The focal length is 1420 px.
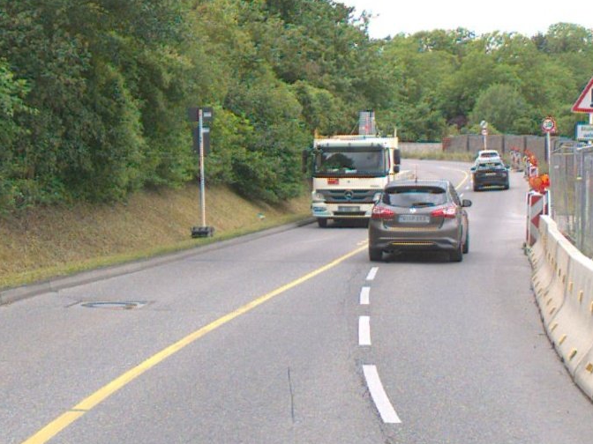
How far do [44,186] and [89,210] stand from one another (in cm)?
246

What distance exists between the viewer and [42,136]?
25700 millimetres

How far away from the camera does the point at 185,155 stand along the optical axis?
38522 mm

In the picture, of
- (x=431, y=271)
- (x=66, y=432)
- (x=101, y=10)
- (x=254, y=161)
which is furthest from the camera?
(x=254, y=161)

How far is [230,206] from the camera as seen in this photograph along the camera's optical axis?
43.0 m

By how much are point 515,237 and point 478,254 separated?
21.5 ft

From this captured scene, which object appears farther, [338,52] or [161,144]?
[338,52]

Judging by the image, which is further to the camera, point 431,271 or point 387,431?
point 431,271

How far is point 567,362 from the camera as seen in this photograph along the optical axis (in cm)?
1267

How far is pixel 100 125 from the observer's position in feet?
95.6

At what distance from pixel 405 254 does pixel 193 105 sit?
9.69m

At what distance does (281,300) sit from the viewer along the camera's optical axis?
1840cm

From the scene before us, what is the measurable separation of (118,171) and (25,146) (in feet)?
15.7

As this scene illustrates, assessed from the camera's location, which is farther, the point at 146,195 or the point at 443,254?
the point at 146,195

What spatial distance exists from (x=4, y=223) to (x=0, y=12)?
3698 millimetres

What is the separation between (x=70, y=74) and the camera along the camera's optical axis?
82.5 ft

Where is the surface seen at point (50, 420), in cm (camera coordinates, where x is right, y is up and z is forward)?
(-159, -123, 918)

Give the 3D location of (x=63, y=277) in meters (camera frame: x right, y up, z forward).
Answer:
(-3.32, -0.77, 20.12)

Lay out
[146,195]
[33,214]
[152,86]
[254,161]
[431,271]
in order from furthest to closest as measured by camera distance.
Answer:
1. [254,161]
2. [146,195]
3. [152,86]
4. [33,214]
5. [431,271]

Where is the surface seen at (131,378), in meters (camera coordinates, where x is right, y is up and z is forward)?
(-1.30, -1.17, 11.13)

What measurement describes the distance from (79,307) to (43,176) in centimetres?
1138

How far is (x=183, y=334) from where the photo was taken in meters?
14.4

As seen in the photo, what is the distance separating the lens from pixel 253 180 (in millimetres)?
46937
